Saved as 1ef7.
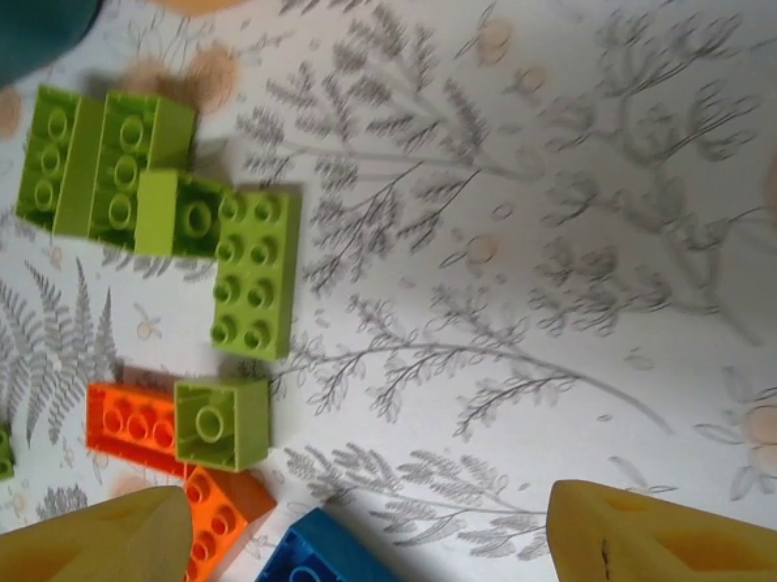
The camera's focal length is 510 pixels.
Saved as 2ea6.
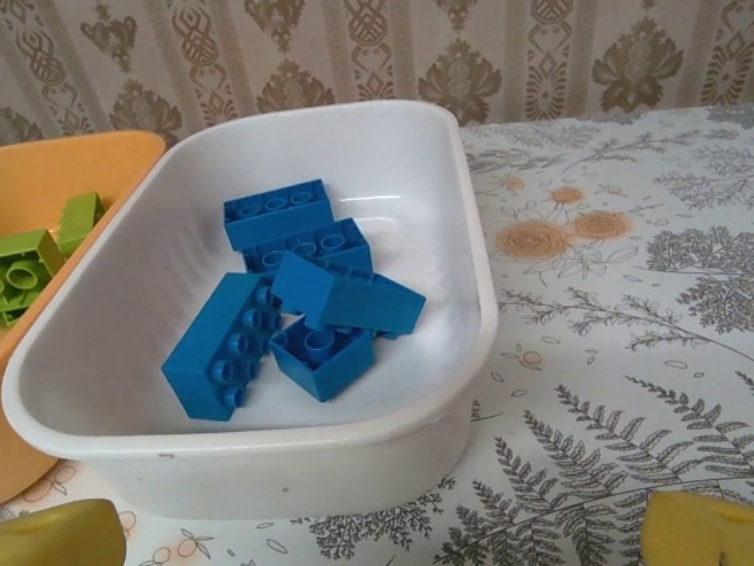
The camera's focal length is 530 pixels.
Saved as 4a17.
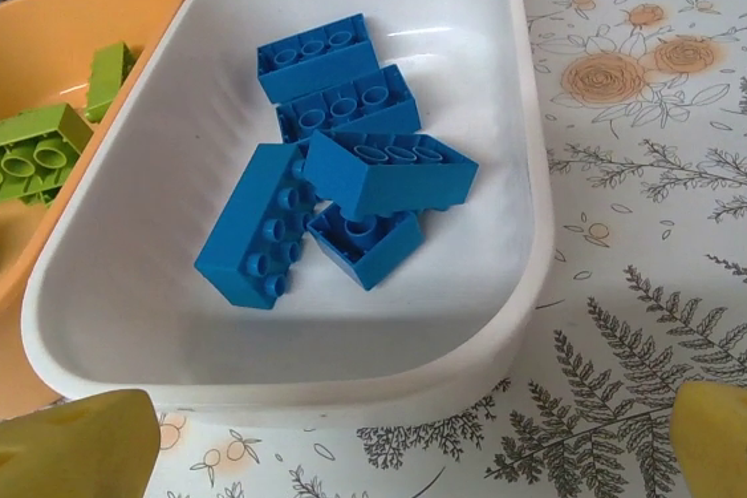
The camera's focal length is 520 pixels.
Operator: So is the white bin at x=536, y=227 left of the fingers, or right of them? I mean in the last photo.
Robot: Right.
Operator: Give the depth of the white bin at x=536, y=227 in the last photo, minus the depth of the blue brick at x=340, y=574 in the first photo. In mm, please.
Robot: -36 millimeters.
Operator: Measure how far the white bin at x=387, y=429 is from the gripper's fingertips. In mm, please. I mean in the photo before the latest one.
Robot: 43 millimeters.
